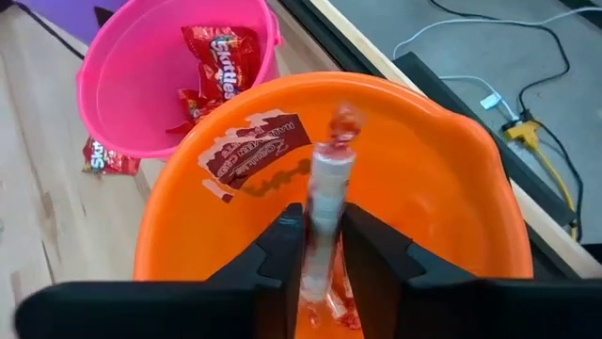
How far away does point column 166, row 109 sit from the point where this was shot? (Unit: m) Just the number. 0.288
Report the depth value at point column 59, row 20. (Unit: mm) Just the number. 265
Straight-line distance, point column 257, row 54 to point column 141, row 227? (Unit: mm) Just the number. 173
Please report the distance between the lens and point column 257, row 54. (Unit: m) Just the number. 0.261
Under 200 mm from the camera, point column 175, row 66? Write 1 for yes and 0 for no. 0
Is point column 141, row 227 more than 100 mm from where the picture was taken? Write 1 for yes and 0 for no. 1
